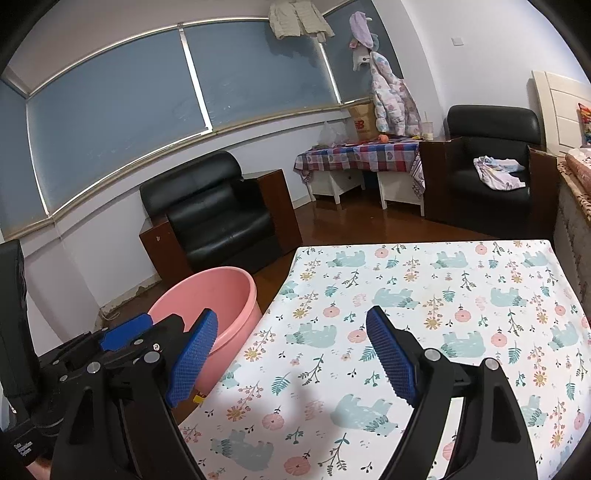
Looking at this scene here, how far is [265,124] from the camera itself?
187.0 centimetres

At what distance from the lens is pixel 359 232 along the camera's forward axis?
5.020ft

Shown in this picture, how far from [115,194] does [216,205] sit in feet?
2.81

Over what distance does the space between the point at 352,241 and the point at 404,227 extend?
383mm

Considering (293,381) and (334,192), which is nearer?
(293,381)

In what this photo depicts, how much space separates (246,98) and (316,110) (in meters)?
0.79

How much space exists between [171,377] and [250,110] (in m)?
2.18

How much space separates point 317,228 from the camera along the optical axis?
5.803 ft

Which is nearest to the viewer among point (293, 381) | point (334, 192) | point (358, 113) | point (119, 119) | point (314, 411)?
point (314, 411)

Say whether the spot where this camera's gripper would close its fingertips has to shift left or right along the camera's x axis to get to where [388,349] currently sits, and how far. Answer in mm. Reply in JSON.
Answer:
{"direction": "right", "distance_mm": 39}

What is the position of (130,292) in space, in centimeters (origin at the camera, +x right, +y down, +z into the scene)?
(-140.8, 36.8, 157.5)

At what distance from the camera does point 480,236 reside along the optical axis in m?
1.02

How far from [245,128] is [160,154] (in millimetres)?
776

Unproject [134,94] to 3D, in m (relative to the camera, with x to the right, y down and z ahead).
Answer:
(-1.275, -1.253, 1.157)

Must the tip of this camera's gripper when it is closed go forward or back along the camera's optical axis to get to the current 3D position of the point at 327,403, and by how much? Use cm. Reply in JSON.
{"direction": "forward", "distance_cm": 6.0}

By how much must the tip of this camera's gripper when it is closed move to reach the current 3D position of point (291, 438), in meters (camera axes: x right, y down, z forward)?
(-0.003, 0.143, 0.033)

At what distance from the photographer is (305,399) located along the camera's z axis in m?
0.20

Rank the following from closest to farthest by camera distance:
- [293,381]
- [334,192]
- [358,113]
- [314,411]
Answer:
[314,411] < [293,381] < [358,113] < [334,192]

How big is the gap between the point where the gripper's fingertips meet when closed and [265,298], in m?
1.07

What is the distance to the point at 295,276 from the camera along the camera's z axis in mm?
391

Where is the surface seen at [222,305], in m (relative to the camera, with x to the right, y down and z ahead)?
(-0.150, 0.117, 0.455)

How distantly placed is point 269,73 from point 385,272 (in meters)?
2.29

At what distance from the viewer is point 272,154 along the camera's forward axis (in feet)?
6.66

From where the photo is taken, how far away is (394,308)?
275 millimetres

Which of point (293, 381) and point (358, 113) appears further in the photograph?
point (358, 113)

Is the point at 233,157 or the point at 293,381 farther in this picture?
the point at 233,157

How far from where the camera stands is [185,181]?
1.49m
